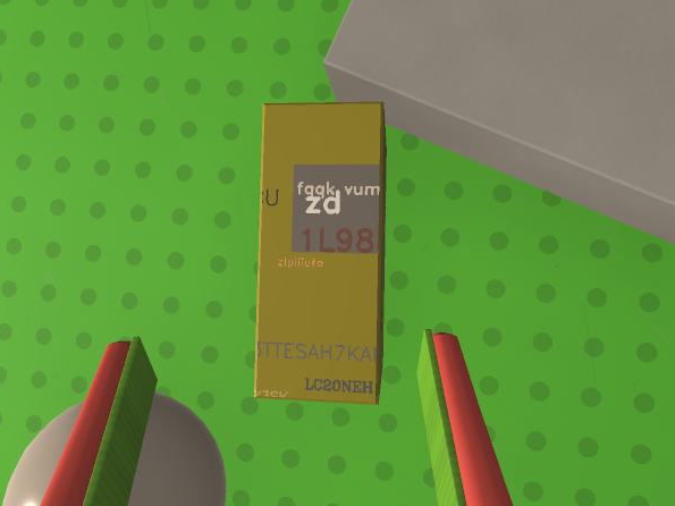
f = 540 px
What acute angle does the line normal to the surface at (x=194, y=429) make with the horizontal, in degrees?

1

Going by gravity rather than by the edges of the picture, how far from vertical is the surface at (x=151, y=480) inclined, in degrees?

40

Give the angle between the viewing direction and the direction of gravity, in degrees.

6

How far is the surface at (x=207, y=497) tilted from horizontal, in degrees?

77

